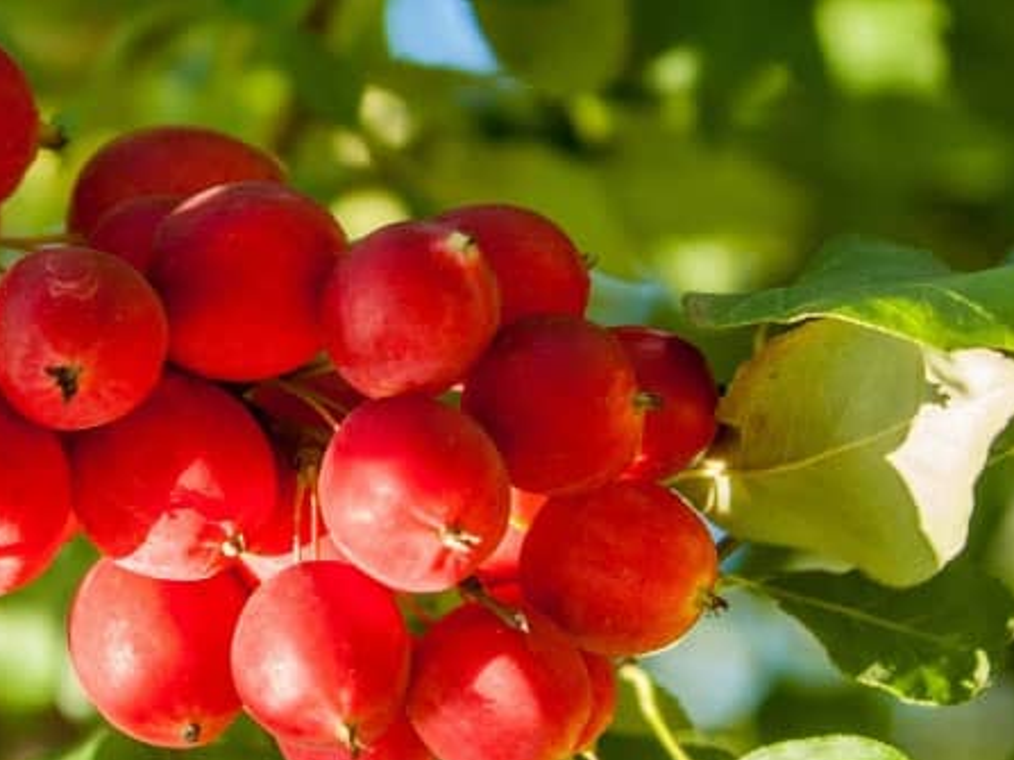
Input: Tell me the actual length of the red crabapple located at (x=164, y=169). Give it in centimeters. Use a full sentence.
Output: The object referred to as the red crabapple located at (x=164, y=169) is roughly 2.6 cm long.
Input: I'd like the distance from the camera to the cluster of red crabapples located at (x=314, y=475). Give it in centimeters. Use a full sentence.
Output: In camera coordinates, the cluster of red crabapples located at (x=314, y=475) has a depth of 40.5 cm.
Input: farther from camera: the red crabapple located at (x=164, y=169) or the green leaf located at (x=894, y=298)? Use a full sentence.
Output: Of the red crabapple located at (x=164, y=169) and the green leaf located at (x=894, y=298), the one farther from the camera is the red crabapple.
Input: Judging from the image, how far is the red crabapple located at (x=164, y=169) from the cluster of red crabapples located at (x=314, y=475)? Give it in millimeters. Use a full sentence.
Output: The distance of the red crabapple located at (x=164, y=169) from the cluster of red crabapples located at (x=314, y=475) is about 53 mm.
